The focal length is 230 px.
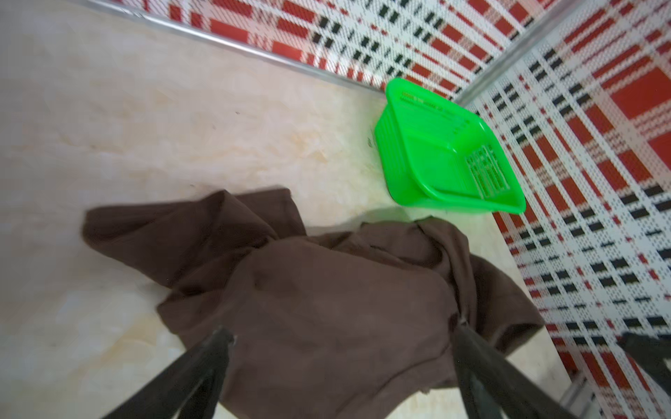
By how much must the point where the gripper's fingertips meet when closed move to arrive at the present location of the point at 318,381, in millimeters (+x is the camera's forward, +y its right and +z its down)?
(141, -21, 114)

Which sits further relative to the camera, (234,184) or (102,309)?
(234,184)

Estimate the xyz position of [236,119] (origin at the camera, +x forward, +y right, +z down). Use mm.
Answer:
(364, -158, -127)

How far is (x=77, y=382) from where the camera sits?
0.616 ft

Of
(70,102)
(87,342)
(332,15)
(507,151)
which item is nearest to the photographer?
(87,342)

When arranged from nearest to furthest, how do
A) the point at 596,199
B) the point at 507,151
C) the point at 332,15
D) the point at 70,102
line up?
the point at 70,102 → the point at 332,15 → the point at 596,199 → the point at 507,151

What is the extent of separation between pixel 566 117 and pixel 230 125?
0.76 m

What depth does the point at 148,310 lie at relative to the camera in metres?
0.23

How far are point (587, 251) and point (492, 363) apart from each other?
28.30 inches

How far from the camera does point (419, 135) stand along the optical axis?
613mm

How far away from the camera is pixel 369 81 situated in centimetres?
64.1

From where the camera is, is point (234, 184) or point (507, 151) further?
point (507, 151)

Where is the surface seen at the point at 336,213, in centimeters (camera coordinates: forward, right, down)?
(38.5, -0.4, 1.0)

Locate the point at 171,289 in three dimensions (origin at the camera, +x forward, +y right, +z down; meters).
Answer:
(0.242, -0.173, 0.079)

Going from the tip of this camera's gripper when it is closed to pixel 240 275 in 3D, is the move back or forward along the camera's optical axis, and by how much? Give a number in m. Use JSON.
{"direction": "forward", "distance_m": 0.122}

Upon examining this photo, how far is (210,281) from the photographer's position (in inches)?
9.30

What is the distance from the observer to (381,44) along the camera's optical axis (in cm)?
56.6

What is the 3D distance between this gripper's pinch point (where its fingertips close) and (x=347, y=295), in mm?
149

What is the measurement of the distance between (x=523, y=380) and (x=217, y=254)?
0.908 feet

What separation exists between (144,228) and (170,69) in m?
0.24

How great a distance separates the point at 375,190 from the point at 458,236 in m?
0.17

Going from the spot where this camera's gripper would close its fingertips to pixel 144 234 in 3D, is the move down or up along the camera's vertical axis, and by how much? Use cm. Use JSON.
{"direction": "up", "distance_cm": 2.6}

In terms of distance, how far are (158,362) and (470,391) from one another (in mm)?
260

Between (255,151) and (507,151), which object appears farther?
(507,151)

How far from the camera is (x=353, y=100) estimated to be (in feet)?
1.78

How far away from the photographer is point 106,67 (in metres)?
0.30

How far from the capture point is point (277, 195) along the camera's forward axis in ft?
1.10
